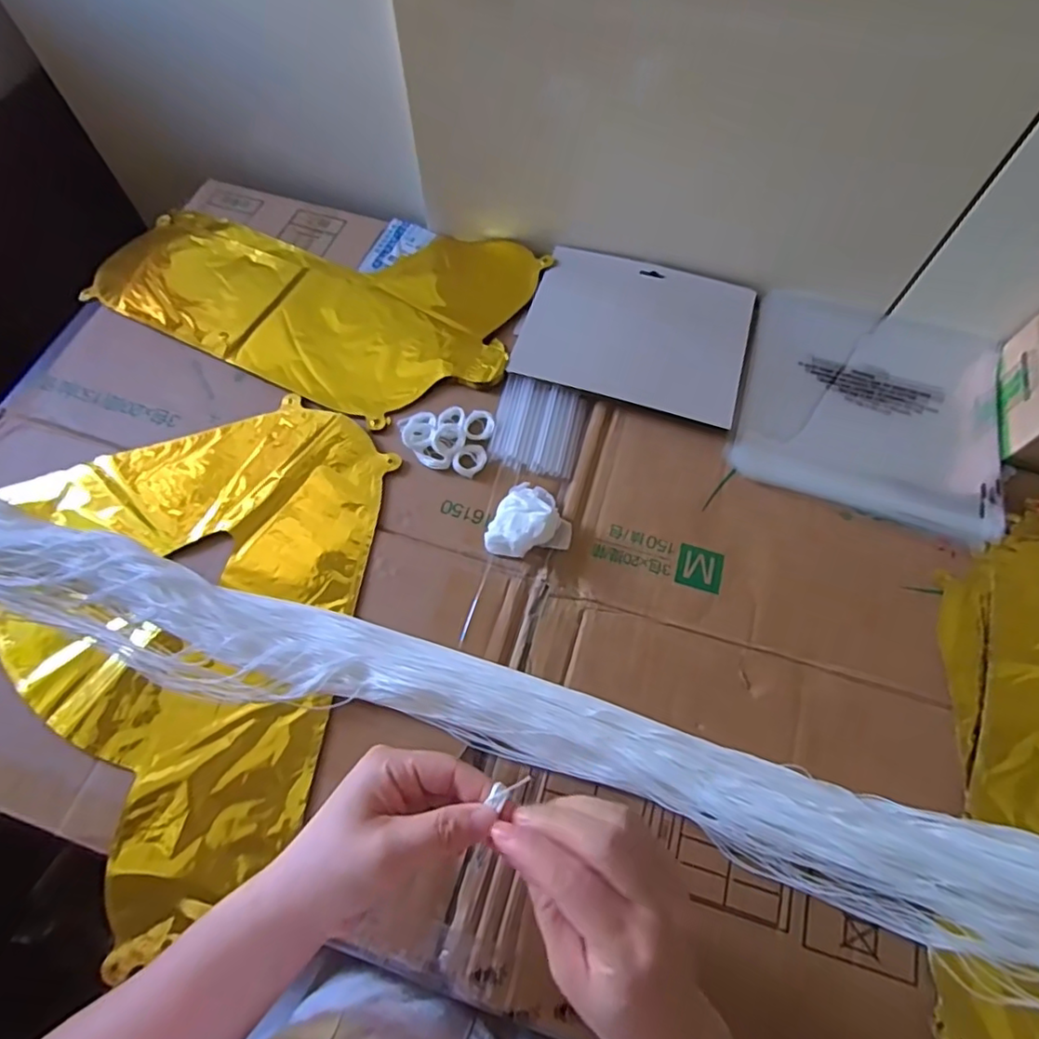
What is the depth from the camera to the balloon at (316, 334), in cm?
57.3
